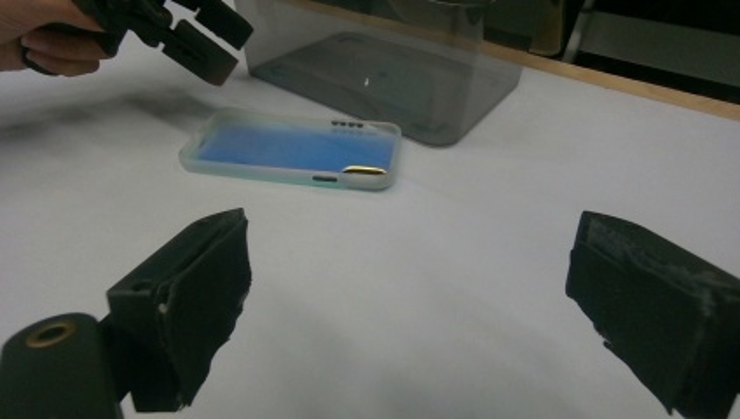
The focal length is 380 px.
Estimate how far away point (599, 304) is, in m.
0.079
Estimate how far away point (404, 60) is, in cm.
25.4
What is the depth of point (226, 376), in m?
0.156
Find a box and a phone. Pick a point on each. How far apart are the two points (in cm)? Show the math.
Box: at (379, 56), depth ≈ 26.5 cm
Phone: at (332, 152), depth ≈ 27.6 cm
Offset in the image plane ≈ 7.4 cm
Depth offset = 27.6 − 26.5 = 1.1 cm
Distance = √(offset in the image plane² + depth offset²) = √(7.4² + 1.1²) = 7.5 cm
